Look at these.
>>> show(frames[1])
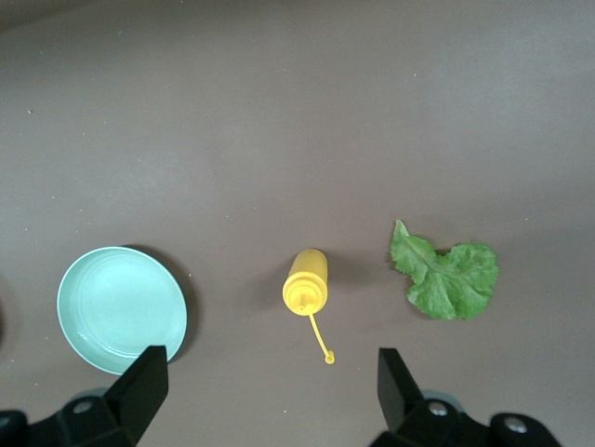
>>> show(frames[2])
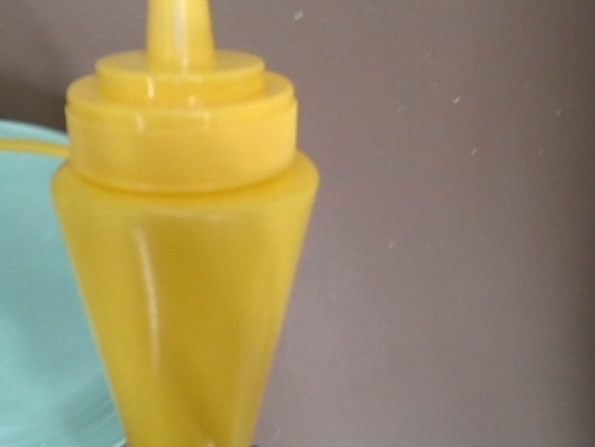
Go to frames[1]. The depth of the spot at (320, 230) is 50.9 centimeters.
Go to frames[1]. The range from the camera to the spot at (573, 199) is 47.5 centimeters.
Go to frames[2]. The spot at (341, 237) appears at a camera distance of 35.4 centimeters.
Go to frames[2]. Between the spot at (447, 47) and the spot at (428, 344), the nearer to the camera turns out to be the spot at (447, 47).
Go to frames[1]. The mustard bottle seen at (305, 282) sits 36.9 centimeters from the camera.
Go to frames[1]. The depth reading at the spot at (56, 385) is 58.2 centimeters.
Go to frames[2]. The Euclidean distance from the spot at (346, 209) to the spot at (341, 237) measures 1.8 centimeters.
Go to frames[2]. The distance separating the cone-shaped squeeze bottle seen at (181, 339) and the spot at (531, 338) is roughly 42.1 centimeters.
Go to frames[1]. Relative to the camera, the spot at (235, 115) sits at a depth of 49.6 centimeters.
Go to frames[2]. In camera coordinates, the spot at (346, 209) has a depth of 34.7 centimeters.
